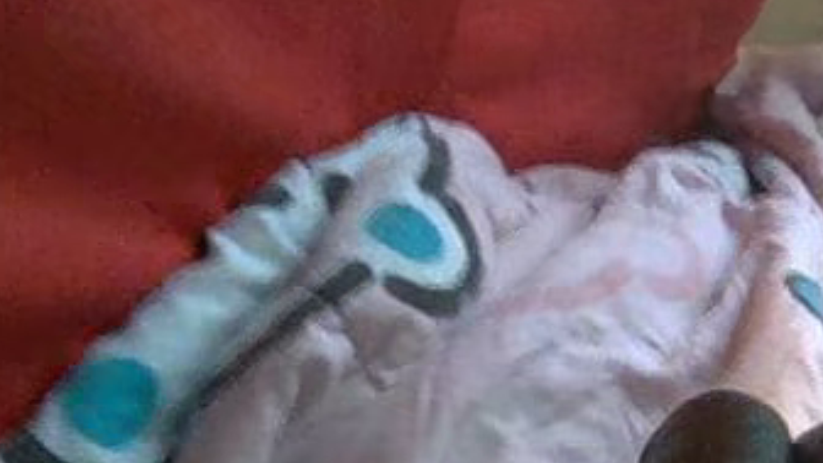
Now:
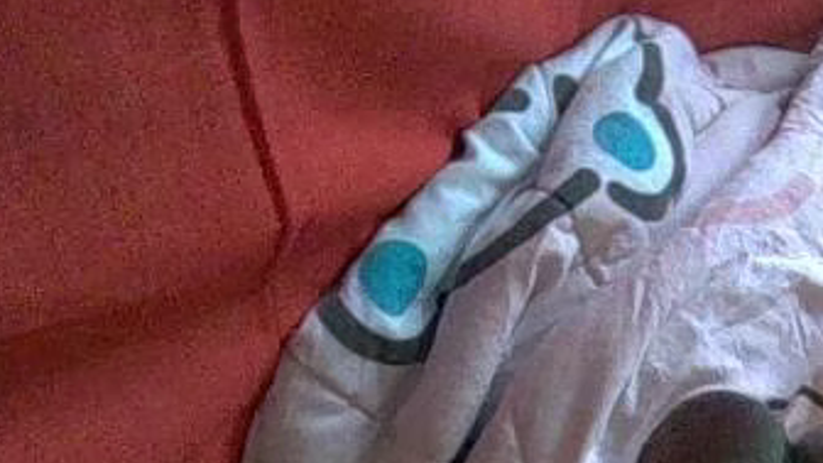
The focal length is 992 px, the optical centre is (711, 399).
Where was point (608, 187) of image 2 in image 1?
[385, 281]
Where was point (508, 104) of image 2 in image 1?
[263, 199]
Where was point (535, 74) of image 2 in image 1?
[299, 171]
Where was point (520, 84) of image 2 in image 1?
[280, 180]
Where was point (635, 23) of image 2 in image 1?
[420, 120]
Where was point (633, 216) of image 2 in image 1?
[418, 313]
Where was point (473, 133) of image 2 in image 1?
[219, 232]
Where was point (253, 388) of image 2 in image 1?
out of view
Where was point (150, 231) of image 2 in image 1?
out of view
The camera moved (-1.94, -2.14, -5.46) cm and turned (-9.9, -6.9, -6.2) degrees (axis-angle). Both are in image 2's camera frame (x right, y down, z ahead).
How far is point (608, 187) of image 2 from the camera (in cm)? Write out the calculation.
Match in image 1: (385, 281)
Lens distortion: small
Without the rotation = (385, 281) rotated by (9.9, 6.9, 6.2) degrees = (527, 79)
Parallax in y = 79 − 187 = -108 px
Pixels from centre = 79 − 399 = -320 px
Depth = (focal length × move down − pixels from centre × move ahead) / parallax = (992 × (-2.14) − (-320) × (-5.46)) / (-108) = (-2122.88 − 1747.2) / (-108) = -3870.08 / (-108) = 35.8 cm
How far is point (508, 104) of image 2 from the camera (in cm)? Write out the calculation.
Match in image 1: (263, 199)
Lens distortion: small
Without the rotation = (263, 199) rotated by (9.9, 6.9, 6.2) degrees = (413, -16)
Parallax in y = -16 − 104 = -120 px
Pixels from centre = -16 − 399 = -415 px
Depth = (focal length × move down − pixels from centre × move ahead) / parallax = (992 × (-2.14) − (-415) × (-5.46)) / (-120) = (-2122.88 − 2265.9) / (-120) = -4388.78 / (-120) = 36.6 cm
